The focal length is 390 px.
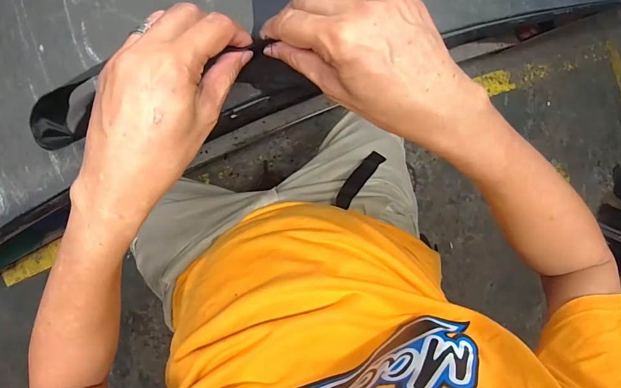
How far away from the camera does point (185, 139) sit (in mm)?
211

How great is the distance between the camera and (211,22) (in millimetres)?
202

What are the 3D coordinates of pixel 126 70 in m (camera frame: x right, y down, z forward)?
(-0.096, -0.068, 0.183)

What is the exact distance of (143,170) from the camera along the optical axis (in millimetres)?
201

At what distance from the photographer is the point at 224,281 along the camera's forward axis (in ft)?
1.123

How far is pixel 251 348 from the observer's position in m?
0.289

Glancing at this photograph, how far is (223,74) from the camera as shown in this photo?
23.6cm

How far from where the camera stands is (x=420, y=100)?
220mm

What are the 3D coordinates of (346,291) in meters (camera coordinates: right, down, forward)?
(0.030, 0.079, 0.307)

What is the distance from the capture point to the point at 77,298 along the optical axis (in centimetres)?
22.6

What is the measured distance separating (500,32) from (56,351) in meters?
1.332

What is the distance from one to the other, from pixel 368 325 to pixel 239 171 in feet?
3.205

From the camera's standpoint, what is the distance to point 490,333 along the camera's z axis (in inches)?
10.91

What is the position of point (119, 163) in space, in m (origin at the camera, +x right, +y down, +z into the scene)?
(-0.106, -0.019, 0.197)

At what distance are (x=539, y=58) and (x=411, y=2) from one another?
4.812 feet

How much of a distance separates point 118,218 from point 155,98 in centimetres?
7.5
